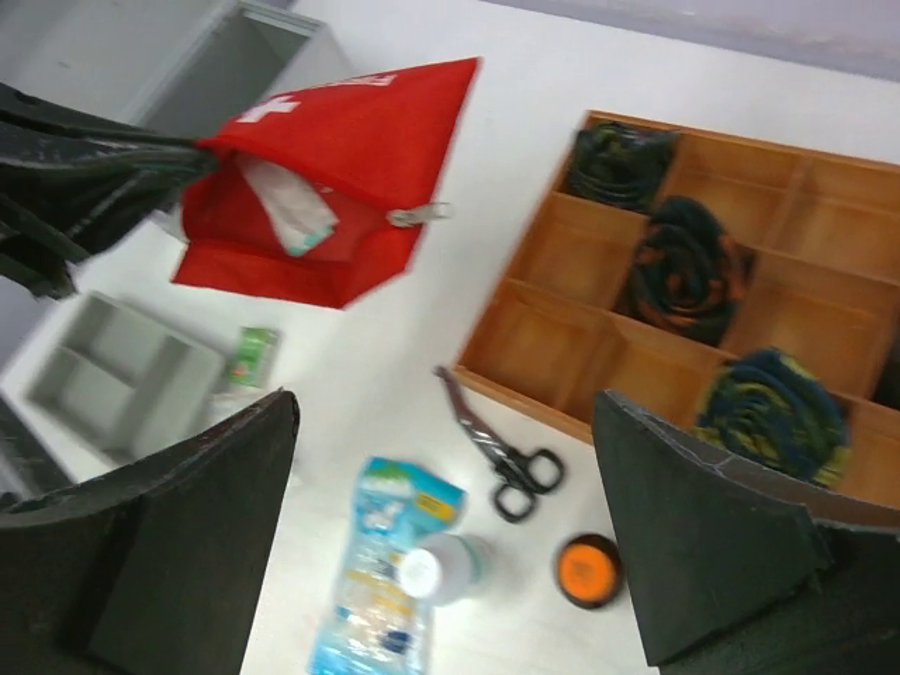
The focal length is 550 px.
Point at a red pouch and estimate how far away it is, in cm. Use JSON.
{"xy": [363, 139], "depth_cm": 26.6}
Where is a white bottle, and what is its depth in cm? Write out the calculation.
Pixel: (445, 570)
Edge pixels: (442, 533), (442, 603)
Apparent size = 603 − 533 = 70 px
Actual size ≈ 4.2 cm
Distance from the camera = focal length × actual size ÷ apparent size = 550 × 4.2 ÷ 70 = 33.0 cm
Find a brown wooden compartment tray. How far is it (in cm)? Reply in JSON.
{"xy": [810, 217], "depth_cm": 42.2}
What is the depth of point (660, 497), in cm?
10.3
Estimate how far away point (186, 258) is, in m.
0.31
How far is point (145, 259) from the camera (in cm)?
66.2
